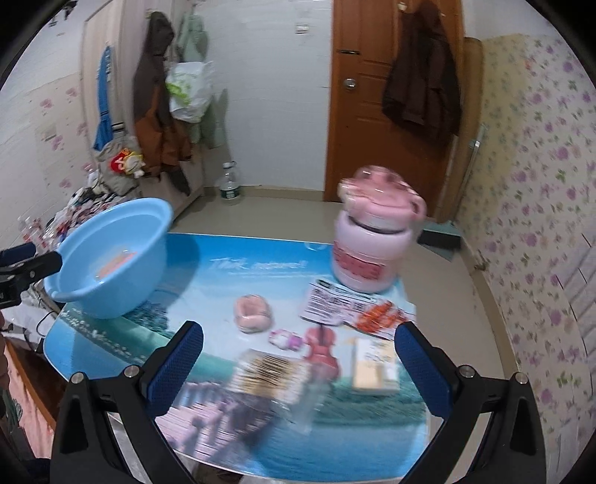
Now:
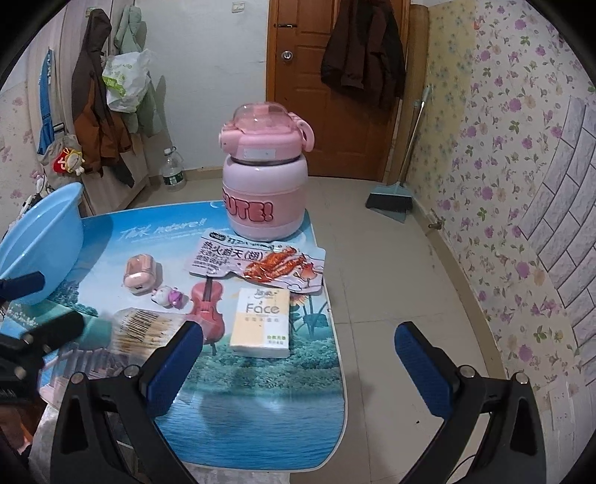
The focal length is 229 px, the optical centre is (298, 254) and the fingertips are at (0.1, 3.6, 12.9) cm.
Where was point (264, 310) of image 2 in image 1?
[379, 359]
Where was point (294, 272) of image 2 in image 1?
[394, 325]
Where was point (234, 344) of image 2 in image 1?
[357, 386]
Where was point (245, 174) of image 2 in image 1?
[366, 238]
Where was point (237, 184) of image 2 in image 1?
[358, 246]
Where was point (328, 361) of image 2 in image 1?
[417, 397]
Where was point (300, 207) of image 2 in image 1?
[397, 266]
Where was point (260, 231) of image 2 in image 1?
[367, 285]
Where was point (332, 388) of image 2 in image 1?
[420, 417]
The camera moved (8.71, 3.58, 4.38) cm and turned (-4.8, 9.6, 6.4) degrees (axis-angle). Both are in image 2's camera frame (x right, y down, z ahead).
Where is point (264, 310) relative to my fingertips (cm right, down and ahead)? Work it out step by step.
Same point in image 1: (379, 359)
Lens distortion: too large to triangulate
Estimated depth ~ 18.6 cm
Right of the camera ~ -2.9 cm
Down from the camera ~ 4.7 cm
Offset = (right, down, depth) - fingertips = (-2.9, 4.7, 18.6) - (0.1, 3.6, 12.9) = (-3.0, 1.1, 5.7) cm
Between the fingers? no
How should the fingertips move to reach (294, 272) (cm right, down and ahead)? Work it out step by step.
Same point in image 1: (394, 325)
Lens distortion: too large to triangulate
Estimated depth ~ 23.5 cm
Right of the camera = (x - centre x) * depth / focal length = (294 - 298) * 23.5 / 229 = -0.4 cm
Down from the camera = (y - centre y) * depth / focal length = (272 - 254) * 23.5 / 229 = 1.8 cm
Offset = (right, down, depth) - fingertips = (-0.4, 1.8, 23.5) - (0.1, 3.6, 12.9) = (-0.5, -1.8, 10.6) cm
Between the fingers? no
